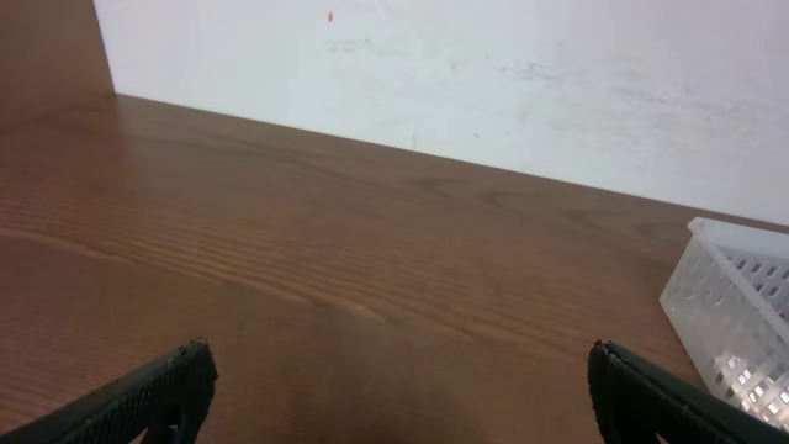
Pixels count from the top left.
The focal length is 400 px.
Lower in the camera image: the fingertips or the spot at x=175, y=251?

the fingertips

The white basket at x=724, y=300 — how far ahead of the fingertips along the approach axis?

approximately 17.1 centimeters

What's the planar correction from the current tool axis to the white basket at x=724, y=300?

24.6 centimeters right and 11.1 centimeters down

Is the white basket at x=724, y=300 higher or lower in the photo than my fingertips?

higher

